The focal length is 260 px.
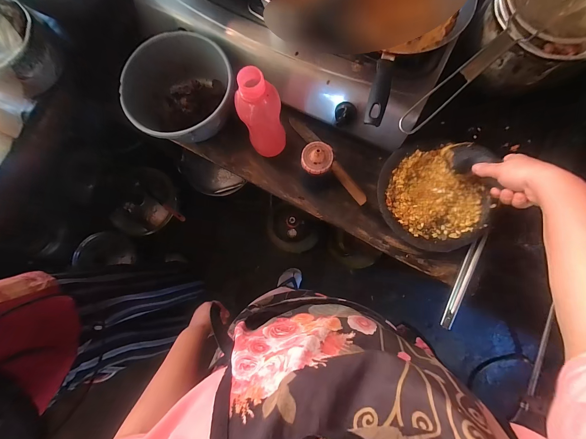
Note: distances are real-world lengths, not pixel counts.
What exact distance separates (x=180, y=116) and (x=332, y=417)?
2.082ft

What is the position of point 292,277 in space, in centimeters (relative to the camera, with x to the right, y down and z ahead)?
(-0.3, 28.5, 128.2)

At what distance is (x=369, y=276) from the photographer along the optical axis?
1259 millimetres

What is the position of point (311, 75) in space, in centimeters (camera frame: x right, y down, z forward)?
(3.9, -30.4, 55.3)

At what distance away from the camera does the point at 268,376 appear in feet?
0.737

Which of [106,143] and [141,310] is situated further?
[106,143]

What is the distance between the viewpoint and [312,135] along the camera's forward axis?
2.036 feet

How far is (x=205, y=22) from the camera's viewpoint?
58.6 cm

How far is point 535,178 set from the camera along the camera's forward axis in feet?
1.146

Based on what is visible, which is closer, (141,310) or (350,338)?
(350,338)

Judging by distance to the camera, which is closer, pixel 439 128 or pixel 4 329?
pixel 4 329

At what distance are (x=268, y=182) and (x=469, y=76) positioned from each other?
425 mm

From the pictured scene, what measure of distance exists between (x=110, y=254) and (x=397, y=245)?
122.6 cm

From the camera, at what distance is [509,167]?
0.388 metres

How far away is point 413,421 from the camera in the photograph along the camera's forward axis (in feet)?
0.583

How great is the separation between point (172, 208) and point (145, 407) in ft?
3.104

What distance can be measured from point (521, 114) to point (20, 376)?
44.39 inches

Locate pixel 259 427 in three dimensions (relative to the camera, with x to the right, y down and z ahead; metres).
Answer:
(-0.024, 0.146, 0.184)

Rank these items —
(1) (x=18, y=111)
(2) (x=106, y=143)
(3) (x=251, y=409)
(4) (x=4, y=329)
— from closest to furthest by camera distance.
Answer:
(3) (x=251, y=409)
(4) (x=4, y=329)
(1) (x=18, y=111)
(2) (x=106, y=143)

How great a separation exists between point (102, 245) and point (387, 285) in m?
1.341

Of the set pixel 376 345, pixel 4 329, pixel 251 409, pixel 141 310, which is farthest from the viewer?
pixel 141 310

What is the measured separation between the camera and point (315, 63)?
537 mm

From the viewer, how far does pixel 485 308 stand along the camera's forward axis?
3.999 feet
